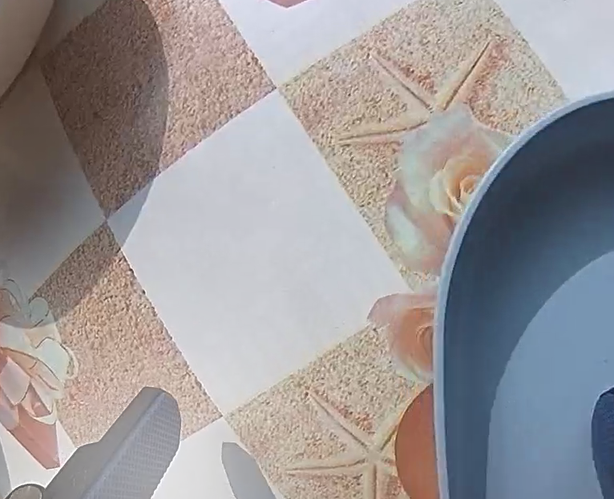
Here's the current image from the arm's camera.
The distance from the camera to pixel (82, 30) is 0.152m.
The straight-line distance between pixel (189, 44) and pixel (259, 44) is 0.024m.
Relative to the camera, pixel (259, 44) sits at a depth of 0.137m.
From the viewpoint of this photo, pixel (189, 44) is 0.142m away.
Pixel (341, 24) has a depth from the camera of 0.132m.
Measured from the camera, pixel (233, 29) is 0.139m away.
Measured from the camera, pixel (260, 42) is 0.137m away.
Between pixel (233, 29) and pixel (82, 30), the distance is 0.061m.
